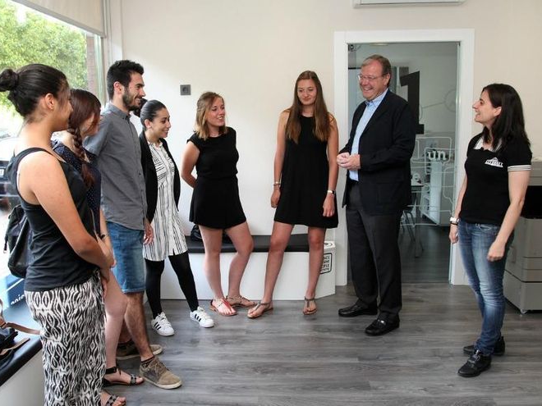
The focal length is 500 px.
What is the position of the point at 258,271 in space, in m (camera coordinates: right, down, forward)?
(-0.10, 0.54, 3.90)

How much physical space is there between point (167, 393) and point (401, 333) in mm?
1600

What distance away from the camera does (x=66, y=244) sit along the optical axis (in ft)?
5.46

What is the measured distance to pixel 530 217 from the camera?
142 inches

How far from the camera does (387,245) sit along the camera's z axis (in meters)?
3.28

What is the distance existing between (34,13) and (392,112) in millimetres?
2256

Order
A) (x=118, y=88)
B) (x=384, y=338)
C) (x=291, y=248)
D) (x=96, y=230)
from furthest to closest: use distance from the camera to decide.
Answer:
(x=291, y=248)
(x=384, y=338)
(x=118, y=88)
(x=96, y=230)

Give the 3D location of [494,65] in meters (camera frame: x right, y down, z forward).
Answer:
(1.83, -1.13, 4.13)

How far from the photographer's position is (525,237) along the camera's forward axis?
3.61m

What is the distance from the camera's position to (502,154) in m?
2.59

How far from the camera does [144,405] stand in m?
2.48

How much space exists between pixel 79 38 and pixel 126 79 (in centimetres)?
146

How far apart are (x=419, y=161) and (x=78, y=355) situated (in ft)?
13.6

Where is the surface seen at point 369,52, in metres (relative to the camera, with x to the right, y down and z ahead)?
(0.87, -1.33, 4.41)

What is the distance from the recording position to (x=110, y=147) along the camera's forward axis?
2.39 m

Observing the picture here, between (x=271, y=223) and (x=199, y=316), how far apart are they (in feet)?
3.89

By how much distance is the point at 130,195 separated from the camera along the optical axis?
2.49 meters

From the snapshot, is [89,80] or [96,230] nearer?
[96,230]

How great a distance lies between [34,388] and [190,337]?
1.24m

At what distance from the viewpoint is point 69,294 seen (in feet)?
5.53

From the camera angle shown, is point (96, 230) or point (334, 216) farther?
point (334, 216)

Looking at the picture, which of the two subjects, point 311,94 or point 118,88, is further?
point 311,94

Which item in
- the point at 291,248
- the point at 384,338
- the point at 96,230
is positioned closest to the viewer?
the point at 96,230
